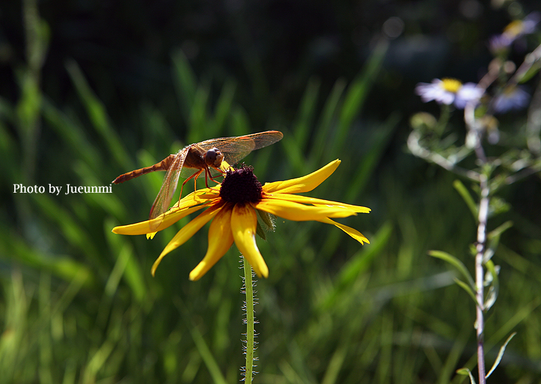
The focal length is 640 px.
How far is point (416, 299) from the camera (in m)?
0.347
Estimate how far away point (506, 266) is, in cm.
40.2
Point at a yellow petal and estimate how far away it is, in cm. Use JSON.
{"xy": [317, 202], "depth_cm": 17.8}
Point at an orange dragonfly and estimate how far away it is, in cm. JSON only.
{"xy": [199, 163], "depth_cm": 19.6}
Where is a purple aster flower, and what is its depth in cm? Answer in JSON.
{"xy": [449, 92], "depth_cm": 29.5}
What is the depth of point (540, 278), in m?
0.357
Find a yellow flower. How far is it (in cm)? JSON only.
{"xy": [243, 214], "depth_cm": 17.2}
